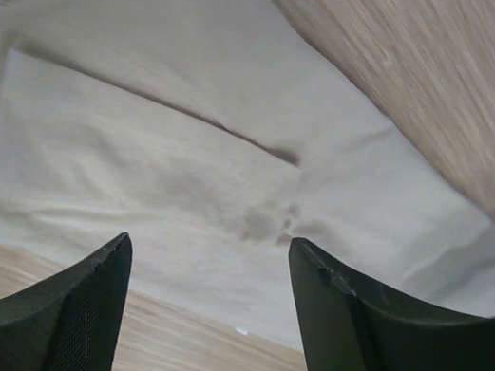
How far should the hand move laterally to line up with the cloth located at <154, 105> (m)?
Lining my fingers up with the cloth located at <154, 105> takes a sideways move of 0.035m to the left.
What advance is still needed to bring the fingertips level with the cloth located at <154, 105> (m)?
The approach depth from the fingertips to the cloth located at <154, 105> is about 0.099m.
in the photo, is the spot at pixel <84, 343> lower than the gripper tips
Yes.
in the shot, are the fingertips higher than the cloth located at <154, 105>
No.
